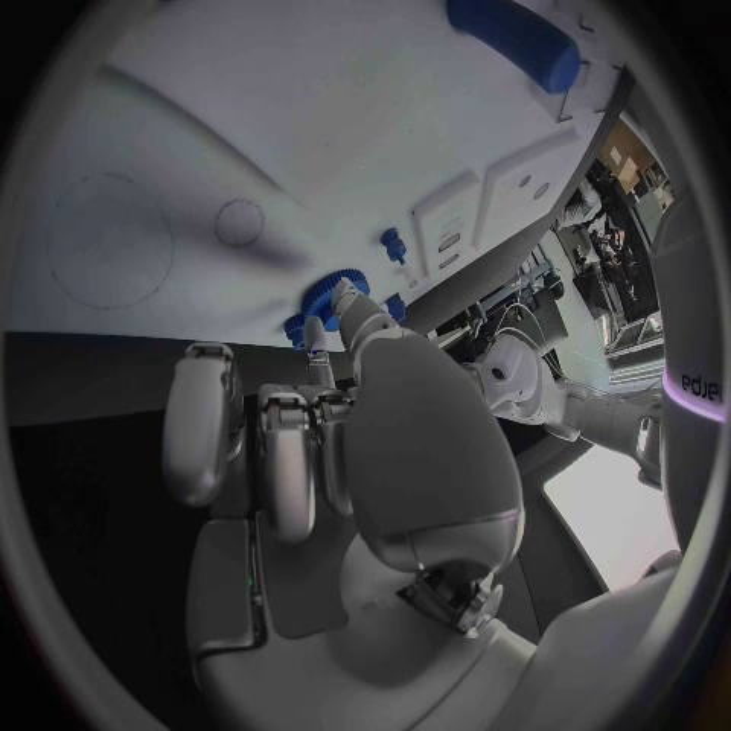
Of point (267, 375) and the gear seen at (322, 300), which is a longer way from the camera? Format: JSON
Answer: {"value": "point (267, 375)"}
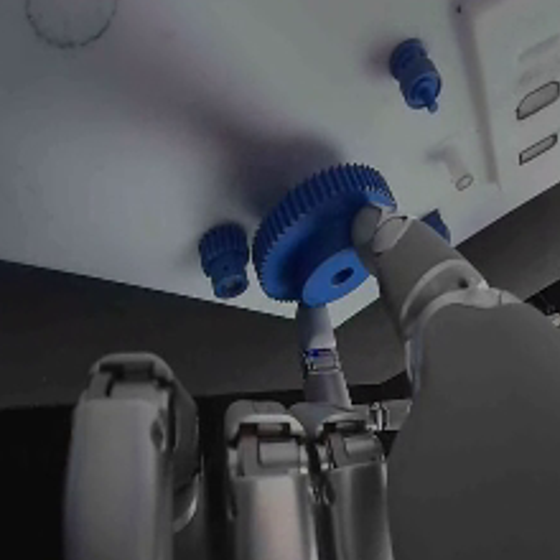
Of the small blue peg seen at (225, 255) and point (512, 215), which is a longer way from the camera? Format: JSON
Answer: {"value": "point (512, 215)"}
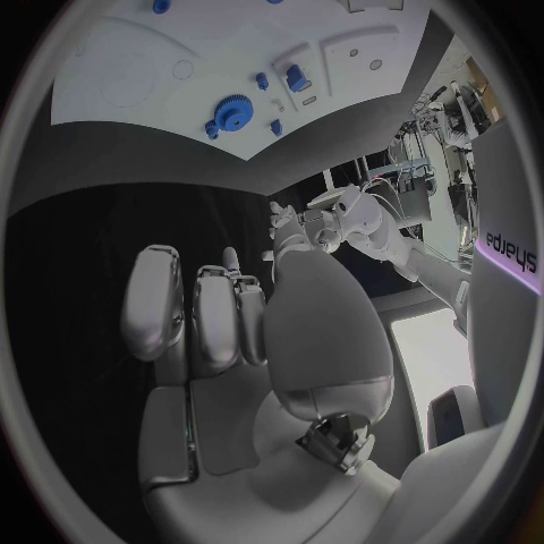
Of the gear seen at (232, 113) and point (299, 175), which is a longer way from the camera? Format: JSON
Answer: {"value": "point (299, 175)"}
